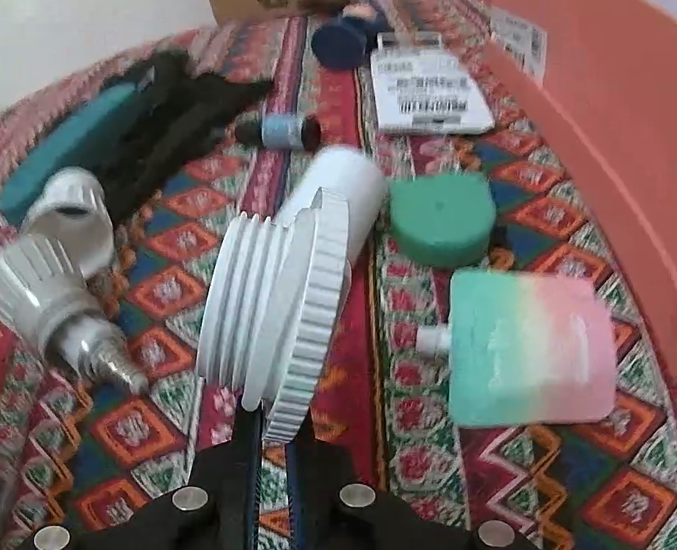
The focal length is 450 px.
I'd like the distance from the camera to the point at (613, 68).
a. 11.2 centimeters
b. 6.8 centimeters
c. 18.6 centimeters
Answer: c. 18.6 centimeters
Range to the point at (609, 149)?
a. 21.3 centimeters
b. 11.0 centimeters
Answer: a. 21.3 centimeters
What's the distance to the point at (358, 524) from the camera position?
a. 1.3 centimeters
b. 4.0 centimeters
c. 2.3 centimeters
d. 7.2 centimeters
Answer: d. 7.2 centimeters
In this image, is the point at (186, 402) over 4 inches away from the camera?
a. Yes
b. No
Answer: a. Yes
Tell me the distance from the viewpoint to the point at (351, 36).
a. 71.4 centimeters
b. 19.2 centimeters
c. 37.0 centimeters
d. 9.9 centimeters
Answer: c. 37.0 centimeters
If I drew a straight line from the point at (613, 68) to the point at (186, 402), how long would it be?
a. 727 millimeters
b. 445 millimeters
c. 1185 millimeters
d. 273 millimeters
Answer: d. 273 millimeters
